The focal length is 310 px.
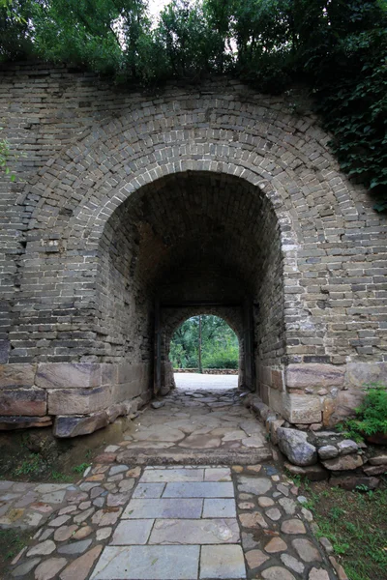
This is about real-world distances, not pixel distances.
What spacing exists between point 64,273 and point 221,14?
4244mm

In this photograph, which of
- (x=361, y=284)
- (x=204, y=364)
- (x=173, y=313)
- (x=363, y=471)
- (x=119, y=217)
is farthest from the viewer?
(x=204, y=364)

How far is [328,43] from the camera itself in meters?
4.12

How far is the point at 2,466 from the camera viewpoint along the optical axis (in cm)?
366

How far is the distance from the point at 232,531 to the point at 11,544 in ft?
5.92

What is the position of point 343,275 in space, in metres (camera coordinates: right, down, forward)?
(1.90, -0.19, 3.86)

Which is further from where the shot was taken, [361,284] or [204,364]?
[204,364]

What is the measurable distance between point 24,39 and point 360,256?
598 centimetres

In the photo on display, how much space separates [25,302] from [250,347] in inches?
188

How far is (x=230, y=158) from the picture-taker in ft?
14.4

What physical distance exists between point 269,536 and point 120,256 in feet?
13.0

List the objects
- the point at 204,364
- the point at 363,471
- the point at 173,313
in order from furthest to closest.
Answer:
1. the point at 204,364
2. the point at 173,313
3. the point at 363,471

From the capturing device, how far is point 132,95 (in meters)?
4.75

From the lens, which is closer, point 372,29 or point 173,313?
point 372,29

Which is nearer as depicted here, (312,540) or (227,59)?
(312,540)

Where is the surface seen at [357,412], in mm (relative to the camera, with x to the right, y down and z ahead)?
(1880, 1403, 3508)

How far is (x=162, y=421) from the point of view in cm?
520

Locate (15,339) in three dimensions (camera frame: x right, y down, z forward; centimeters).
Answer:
(-230, 65, 397)

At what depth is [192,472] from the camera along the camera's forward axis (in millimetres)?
3479

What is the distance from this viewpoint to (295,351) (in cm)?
375

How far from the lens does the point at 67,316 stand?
13.0 feet

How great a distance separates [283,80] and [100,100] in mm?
2798

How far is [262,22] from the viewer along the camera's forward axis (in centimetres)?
433
